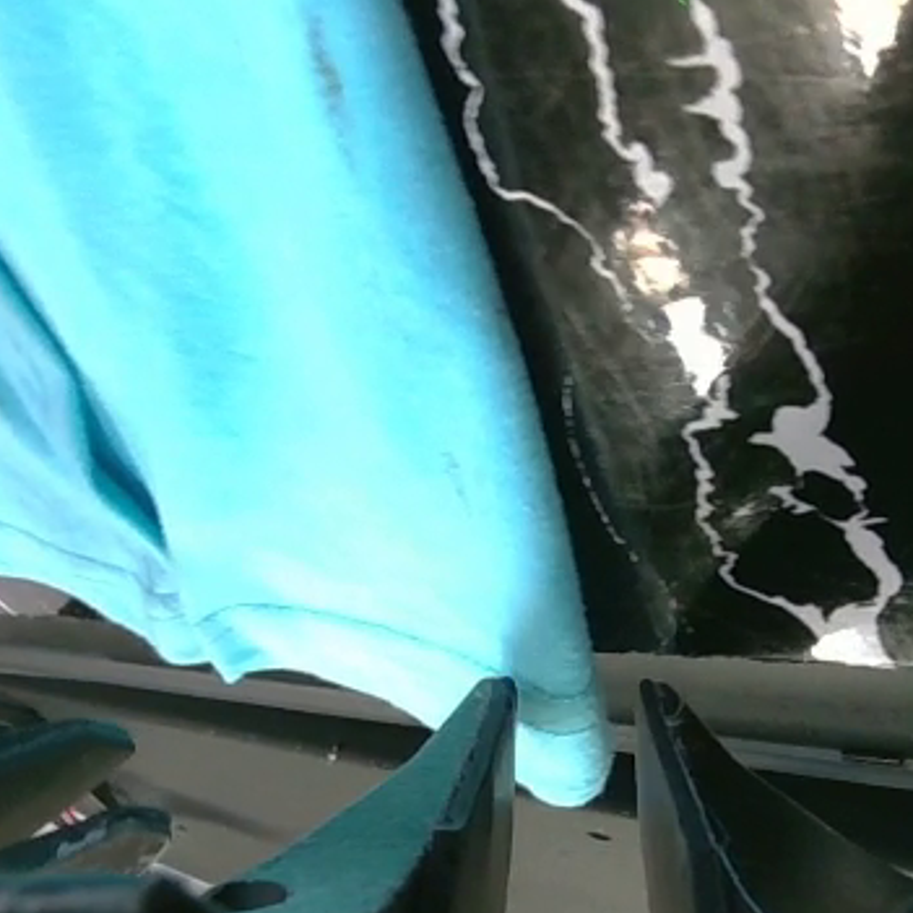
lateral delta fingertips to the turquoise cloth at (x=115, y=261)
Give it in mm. 63 mm left
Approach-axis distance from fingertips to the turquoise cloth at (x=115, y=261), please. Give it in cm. ~4.2 cm
